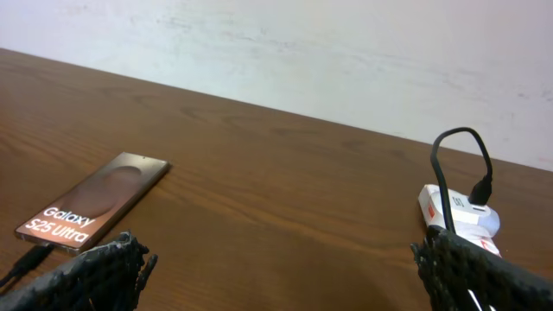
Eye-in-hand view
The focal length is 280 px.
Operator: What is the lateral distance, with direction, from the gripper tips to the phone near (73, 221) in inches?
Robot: left: 8.2
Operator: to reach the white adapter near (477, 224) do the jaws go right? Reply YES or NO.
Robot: YES
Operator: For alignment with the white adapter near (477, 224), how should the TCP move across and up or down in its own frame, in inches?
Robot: right: 8.4 / down: 4.7
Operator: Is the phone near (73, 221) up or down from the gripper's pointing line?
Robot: down
